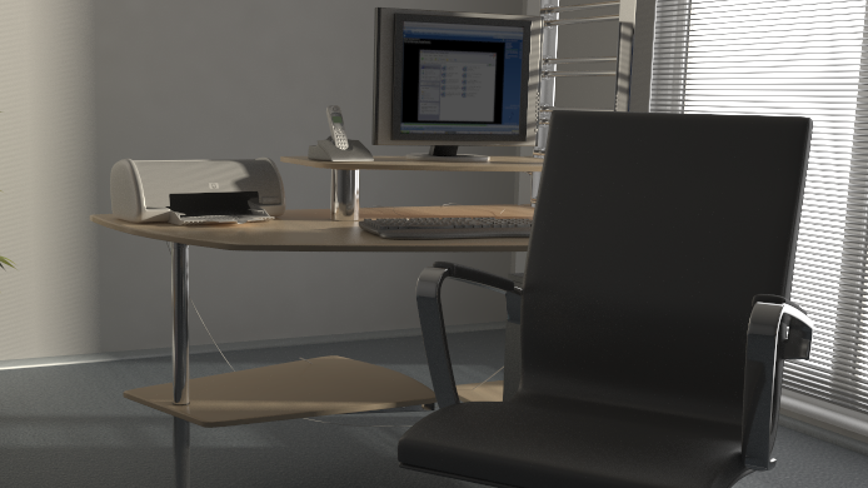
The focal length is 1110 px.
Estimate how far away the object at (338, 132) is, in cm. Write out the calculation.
Edges: (308, 154), (372, 154)
Physical size: about 17.8 cm
Apparent size = 372 - 308 = 64 px
Distance from the camera = focal length * physical size / apparent size = 1110 * 17.8 / 64 = 308.7 cm
